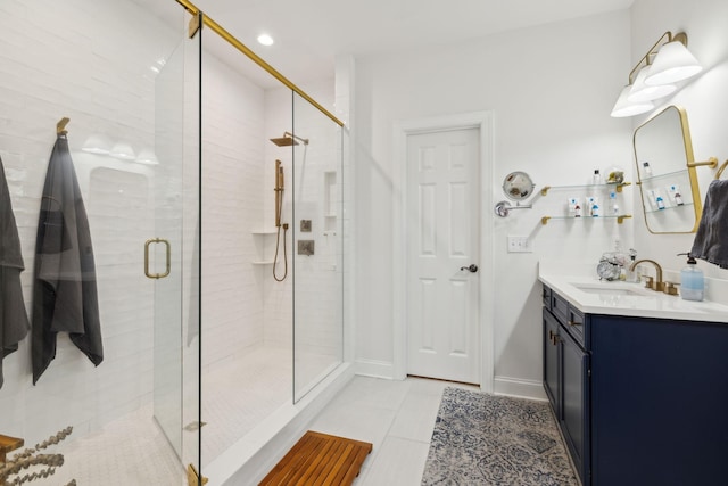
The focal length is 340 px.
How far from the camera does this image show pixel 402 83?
292 centimetres

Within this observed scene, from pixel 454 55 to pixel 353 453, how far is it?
9.65 ft

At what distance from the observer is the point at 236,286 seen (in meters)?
3.20

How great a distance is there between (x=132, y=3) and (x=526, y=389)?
12.2ft

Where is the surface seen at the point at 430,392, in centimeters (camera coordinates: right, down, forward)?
(52, 117, 268)

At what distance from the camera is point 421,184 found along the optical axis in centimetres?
291

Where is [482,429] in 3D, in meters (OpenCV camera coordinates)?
(0.75, 1.17, 2.14)

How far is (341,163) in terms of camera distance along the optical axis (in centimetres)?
290

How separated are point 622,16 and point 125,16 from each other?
3267 mm

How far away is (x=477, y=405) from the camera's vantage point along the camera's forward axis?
2445mm

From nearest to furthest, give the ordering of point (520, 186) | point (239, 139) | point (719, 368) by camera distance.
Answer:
point (719, 368) → point (520, 186) → point (239, 139)

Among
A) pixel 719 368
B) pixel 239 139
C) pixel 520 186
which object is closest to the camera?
pixel 719 368

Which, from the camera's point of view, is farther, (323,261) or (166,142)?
(323,261)

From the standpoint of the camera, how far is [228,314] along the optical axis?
3.09 metres

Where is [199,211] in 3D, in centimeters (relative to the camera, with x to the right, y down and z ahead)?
(-72, -14, 149)

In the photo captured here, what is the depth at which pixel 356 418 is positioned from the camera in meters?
2.30

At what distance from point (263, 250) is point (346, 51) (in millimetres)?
2021

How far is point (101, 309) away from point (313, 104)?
6.06 ft

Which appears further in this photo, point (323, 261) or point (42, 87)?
point (323, 261)

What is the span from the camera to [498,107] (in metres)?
2.66

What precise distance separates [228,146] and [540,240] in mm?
2774

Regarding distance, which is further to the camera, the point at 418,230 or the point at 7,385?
the point at 418,230

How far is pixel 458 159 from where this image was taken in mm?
2812
